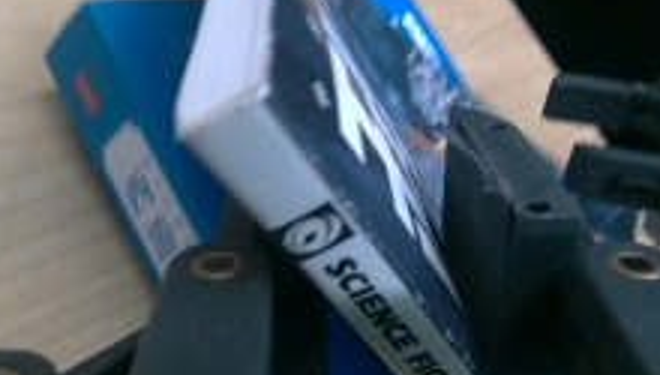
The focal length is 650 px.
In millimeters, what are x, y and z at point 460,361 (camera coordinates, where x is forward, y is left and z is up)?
(82, -16, -21)

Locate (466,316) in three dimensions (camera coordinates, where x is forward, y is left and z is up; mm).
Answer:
(90, -18, -17)

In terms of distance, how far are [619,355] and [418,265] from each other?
0.083 feet

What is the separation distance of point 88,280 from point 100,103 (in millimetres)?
50

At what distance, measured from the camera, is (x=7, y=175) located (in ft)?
0.583

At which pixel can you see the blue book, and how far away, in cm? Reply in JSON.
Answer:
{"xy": [133, 112], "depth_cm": 16.5}

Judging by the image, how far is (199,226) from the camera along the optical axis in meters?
0.161

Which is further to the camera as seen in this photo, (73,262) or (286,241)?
(73,262)

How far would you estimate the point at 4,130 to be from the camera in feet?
0.600

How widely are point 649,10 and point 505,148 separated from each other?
878 mm

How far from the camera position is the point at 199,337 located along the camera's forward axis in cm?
6.2

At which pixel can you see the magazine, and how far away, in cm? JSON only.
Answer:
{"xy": [313, 127], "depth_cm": 6.6}

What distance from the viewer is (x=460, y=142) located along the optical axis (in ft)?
0.308

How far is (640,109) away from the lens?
32.2cm

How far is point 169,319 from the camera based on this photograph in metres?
0.065

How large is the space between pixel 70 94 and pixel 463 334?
13.7 cm

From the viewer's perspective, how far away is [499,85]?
1.465 feet

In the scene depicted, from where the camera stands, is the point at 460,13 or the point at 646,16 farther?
the point at 646,16
